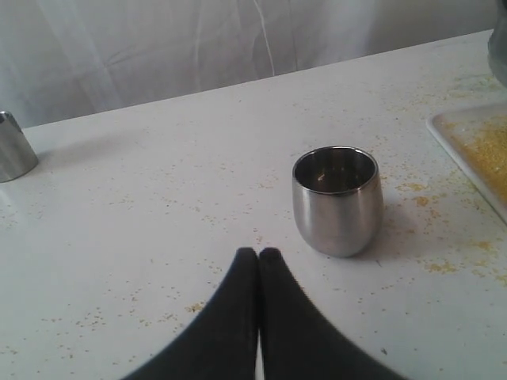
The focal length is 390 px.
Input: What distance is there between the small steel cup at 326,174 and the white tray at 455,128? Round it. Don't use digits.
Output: Twenty-one centimetres
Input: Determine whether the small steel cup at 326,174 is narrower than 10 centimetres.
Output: Yes
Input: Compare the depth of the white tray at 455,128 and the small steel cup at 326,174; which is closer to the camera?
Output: The small steel cup
